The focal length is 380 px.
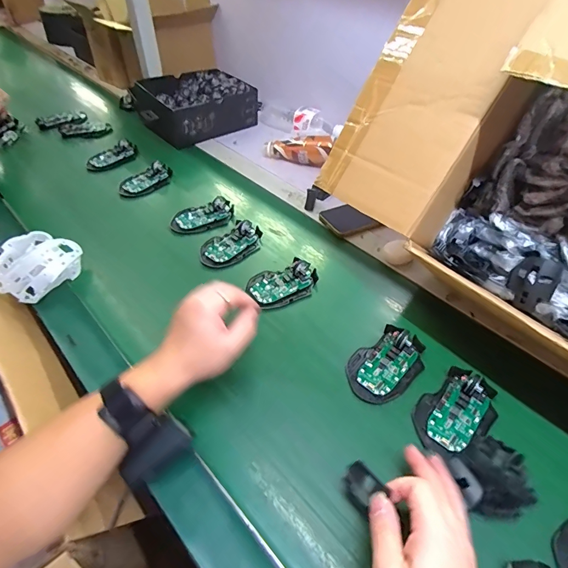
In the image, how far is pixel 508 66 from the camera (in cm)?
36.7

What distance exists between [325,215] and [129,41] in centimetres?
75.4

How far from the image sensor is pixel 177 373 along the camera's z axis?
391mm

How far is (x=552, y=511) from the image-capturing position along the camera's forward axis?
378 mm

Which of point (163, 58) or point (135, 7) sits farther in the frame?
point (163, 58)

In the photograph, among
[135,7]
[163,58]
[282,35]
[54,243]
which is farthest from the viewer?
[282,35]

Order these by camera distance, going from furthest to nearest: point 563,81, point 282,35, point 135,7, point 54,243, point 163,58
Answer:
point 282,35, point 163,58, point 135,7, point 54,243, point 563,81

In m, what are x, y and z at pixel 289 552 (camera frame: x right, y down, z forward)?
(0.005, 0.249, 0.353)

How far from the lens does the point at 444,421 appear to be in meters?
0.433

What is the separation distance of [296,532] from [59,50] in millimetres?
1612

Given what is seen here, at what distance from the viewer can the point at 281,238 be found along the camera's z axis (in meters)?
0.662

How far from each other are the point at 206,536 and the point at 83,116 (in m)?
1.030

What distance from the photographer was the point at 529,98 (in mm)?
466

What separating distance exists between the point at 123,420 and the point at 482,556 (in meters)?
0.357

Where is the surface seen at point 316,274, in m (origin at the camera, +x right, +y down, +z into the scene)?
(0.049, -0.014, 0.587)

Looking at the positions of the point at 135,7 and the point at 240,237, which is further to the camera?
the point at 135,7

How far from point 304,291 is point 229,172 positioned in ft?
1.312

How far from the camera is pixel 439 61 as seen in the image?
47.1 centimetres

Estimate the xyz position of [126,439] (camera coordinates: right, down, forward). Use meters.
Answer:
(-0.155, 0.154, 0.376)

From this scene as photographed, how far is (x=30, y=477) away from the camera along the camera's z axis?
1.069 ft

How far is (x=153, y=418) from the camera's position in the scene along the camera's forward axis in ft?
1.260

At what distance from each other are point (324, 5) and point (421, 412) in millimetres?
1097
